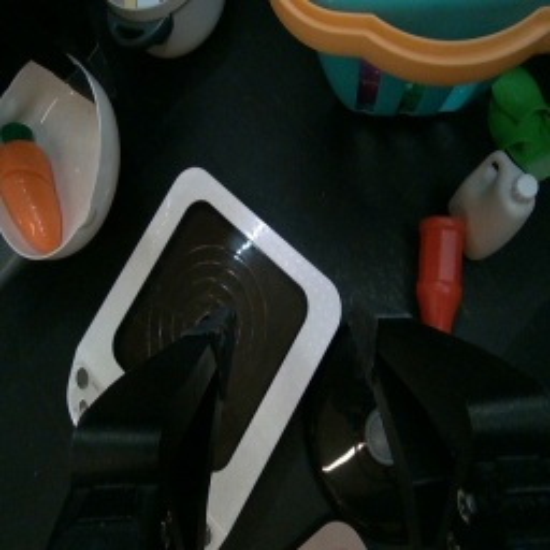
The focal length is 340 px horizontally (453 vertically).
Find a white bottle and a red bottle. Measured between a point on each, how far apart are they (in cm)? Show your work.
White bottle: pixel (499, 198), depth ≈ 20.9 cm
Red bottle: pixel (441, 269), depth ≈ 23.4 cm
Difference across the image ≈ 4.1 cm
Depth difference = 23.4 − 20.9 = 2.5 cm
Distance = √(difference across the image² + depth difference²) = √(4.1² + 2.5²) = 4.8 cm
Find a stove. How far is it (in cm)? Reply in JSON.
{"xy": [215, 291], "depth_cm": 25.5}
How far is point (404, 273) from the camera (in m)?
0.265
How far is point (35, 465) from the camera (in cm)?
28.5
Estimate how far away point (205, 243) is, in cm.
26.3
